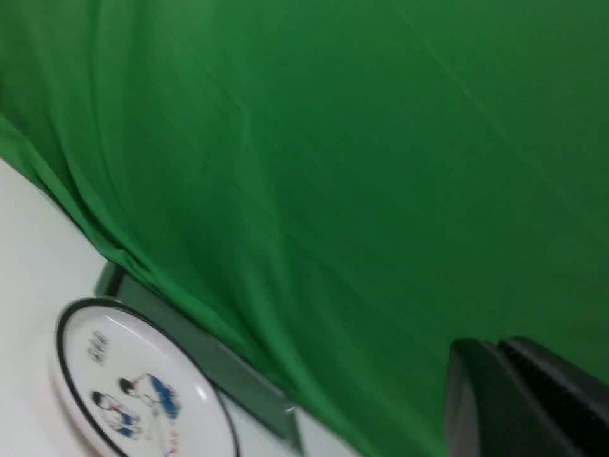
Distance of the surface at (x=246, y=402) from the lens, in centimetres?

around 61.6 centimetres

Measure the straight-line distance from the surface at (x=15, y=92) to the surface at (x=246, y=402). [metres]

around 0.405 metres

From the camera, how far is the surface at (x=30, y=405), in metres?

around 0.371 metres

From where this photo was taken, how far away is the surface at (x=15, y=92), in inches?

around 22.8 inches

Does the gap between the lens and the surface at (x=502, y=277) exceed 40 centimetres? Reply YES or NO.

YES

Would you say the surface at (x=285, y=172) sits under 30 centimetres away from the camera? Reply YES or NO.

NO

